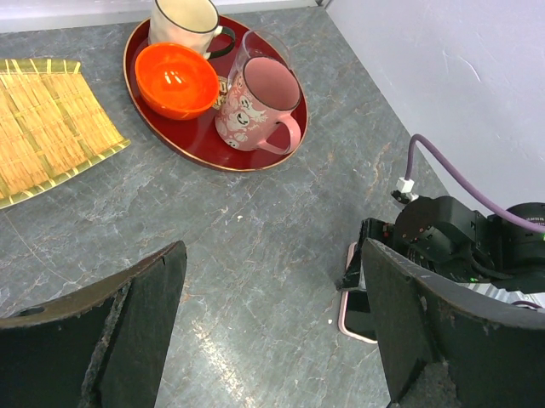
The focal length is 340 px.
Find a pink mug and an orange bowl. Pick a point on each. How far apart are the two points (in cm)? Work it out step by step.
Pink mug: at (264, 95), depth ≈ 42.4 cm
Orange bowl: at (179, 82), depth ≈ 47.2 cm
Offset across the image ≈ 12.8 cm
Depth offset = 47.2 − 42.4 = 4.8 cm
Total distance = √(offset across the image² + depth offset²) = √(12.8² + 4.8²) = 13.7 cm
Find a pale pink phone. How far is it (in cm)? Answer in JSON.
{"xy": [343, 312], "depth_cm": 50.1}
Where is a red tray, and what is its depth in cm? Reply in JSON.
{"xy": [196, 139], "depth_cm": 48.5}
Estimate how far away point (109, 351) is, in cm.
8.1
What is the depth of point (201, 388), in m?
0.380
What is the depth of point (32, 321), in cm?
6.3
